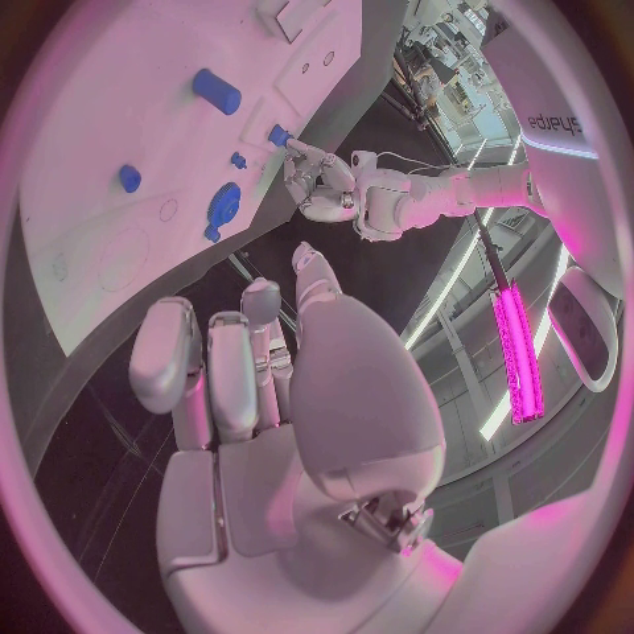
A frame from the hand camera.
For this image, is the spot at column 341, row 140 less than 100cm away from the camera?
yes

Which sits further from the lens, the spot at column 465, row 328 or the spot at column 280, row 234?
the spot at column 465, row 328

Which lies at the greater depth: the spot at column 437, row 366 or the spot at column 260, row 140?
the spot at column 437, row 366

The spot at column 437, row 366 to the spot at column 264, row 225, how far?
301.8cm

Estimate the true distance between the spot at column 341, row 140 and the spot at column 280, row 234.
49.2cm

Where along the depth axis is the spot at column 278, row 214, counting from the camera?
55.7cm

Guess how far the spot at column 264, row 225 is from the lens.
51.3cm

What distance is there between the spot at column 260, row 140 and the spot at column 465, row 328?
300.8cm

